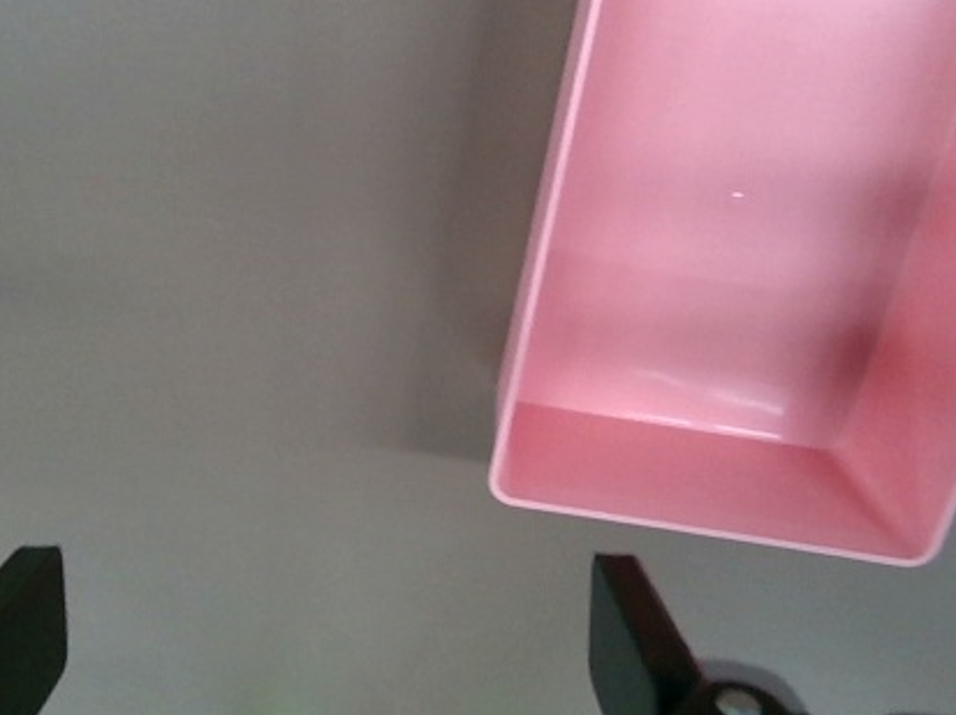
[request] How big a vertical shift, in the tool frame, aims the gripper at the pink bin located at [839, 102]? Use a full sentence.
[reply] Relative to where the jaws point in the wrist view, the pink bin located at [839, 102] is 9.9 cm up.
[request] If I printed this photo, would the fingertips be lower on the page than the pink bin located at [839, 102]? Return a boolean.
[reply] True.
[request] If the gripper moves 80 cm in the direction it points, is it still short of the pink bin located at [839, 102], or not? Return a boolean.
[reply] False
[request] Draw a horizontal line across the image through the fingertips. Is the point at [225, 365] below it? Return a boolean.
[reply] False.
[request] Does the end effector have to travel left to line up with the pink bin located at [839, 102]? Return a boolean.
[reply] False
